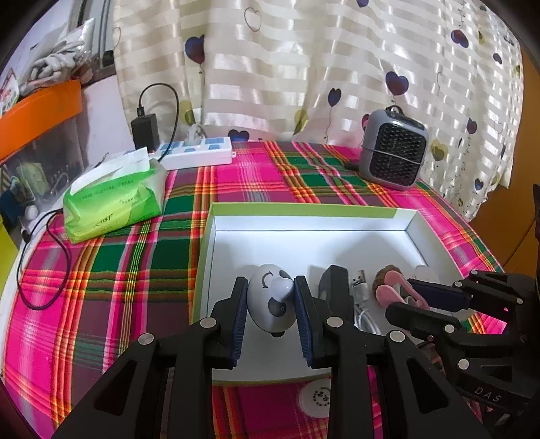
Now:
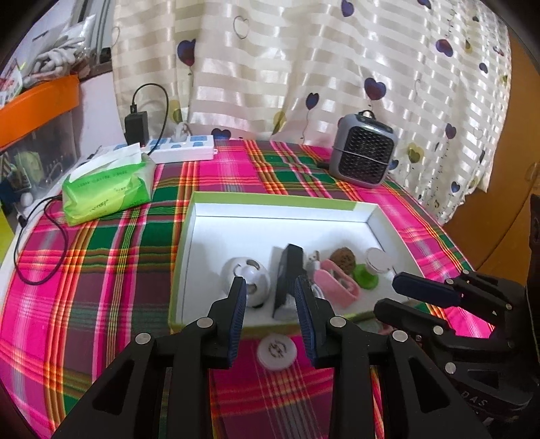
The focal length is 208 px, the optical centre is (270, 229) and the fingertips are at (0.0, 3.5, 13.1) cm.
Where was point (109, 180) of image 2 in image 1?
[114, 191]
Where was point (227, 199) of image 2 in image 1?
[250, 210]
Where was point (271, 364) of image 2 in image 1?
[315, 413]
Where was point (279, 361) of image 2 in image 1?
[324, 409]
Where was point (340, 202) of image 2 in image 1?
[377, 209]
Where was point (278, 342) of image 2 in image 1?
[324, 388]
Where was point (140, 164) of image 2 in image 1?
[148, 172]
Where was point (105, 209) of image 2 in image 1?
[110, 225]
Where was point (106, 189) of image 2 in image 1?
[111, 201]
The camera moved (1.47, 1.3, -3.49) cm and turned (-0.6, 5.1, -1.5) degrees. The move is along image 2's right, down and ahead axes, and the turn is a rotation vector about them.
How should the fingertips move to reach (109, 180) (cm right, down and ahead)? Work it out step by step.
Same point in image 1: (114, 191)
Lens distortion: too large to triangulate
Estimated depth ~ 20.5 cm
Right of the camera ~ -20.8 cm
Down from the camera ~ -6.3 cm
Offset = (right, down, depth) - fingertips = (-20.8, -6.3, 20.5) - (0.0, 3.5, 13.1) = (-20.8, -9.8, 7.4) cm
Between the fingers? no
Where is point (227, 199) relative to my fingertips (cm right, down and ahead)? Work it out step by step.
Same point in image 1: (250, 210)
Lens distortion: small
Corrected for the turn = (250, 210) rotated by (0.6, -5.1, 1.5) degrees = (232, 207)
Disparity in y = 207 - 199 = 8 px, too small to triangulate
Estimated depth ~ 22.4 cm
Right of the camera = (x - centre x) * depth / focal length = (227 - 270) * 22.4 / 208 = -4.6 cm
Down from the camera = (y - centre y) * depth / focal length = (199 - 229) * 22.4 / 208 = -3.2 cm
Offset = (right, down, depth) - fingertips = (-4.6, -3.2, 22.4) - (0.0, 3.5, 13.1) = (-4.6, -6.7, 9.3) cm
Between the fingers? no
